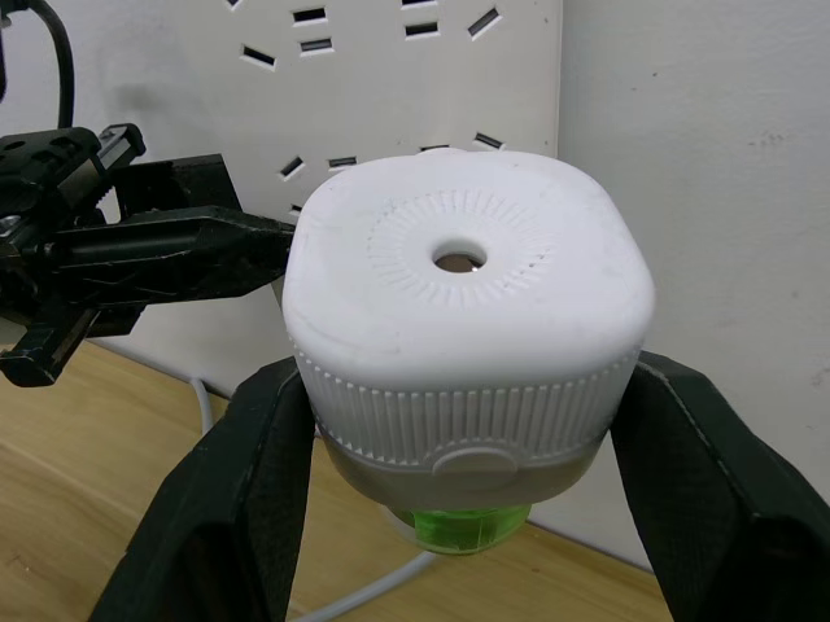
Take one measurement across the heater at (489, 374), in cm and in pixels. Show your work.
True size ≈ 7.1 cm
Edge pixels: (422, 151), (530, 507)
Apparent size = sqrt((530 - 422)^2 + (507 - 151)^2) = 372 px
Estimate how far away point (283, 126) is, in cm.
13.6
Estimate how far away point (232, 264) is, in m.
0.14
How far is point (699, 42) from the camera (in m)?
0.13
